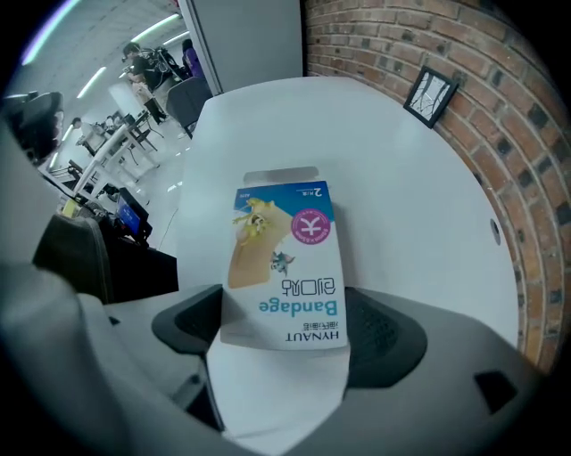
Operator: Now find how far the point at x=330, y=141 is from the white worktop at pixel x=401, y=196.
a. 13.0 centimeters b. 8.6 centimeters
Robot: a
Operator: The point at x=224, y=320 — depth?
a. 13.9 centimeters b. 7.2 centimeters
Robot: b
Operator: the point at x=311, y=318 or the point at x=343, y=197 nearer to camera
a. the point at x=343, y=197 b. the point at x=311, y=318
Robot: b
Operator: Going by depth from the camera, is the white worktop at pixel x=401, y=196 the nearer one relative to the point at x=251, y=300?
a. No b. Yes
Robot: a
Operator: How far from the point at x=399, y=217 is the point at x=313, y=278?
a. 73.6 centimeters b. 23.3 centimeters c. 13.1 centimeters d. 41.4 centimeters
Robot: c
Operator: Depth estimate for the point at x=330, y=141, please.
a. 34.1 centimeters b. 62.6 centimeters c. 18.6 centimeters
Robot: c
